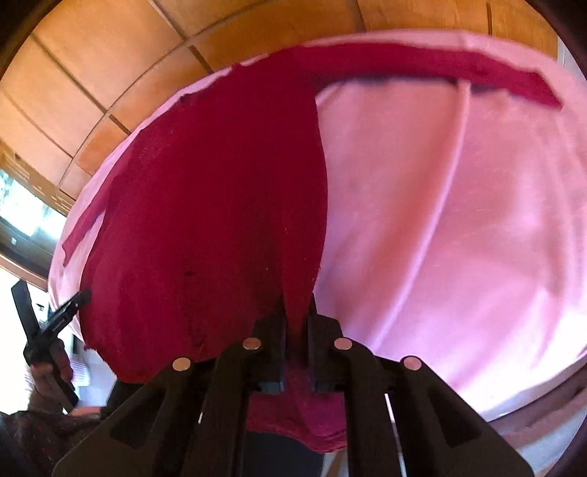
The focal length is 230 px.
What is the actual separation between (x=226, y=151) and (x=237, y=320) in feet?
0.563

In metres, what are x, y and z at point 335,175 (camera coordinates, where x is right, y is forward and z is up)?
(0.035, 0.172, 0.055)

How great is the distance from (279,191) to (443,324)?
149mm

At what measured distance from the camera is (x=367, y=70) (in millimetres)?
215

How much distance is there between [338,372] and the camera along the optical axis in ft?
0.236

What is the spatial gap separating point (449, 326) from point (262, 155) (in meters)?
0.201

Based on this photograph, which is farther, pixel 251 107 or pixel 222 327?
pixel 251 107

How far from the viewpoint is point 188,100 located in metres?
0.349

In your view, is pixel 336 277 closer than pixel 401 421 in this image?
No

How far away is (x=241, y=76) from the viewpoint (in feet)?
0.961

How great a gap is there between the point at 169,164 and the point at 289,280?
0.820 feet

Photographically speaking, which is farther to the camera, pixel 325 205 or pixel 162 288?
pixel 162 288

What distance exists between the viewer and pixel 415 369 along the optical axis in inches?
2.53

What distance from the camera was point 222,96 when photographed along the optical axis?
0.284 m

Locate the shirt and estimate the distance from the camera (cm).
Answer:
(220, 184), 20.6 cm

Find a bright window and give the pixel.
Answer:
[26, 217]

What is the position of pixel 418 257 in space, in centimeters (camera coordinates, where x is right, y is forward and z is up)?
(7.7, 12.4, -0.7)

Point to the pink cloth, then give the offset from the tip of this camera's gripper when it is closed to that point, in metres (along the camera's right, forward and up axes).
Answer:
(459,220), offset (0.109, -0.010, 0.053)

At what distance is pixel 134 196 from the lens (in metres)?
0.281

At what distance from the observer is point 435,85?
0.545ft
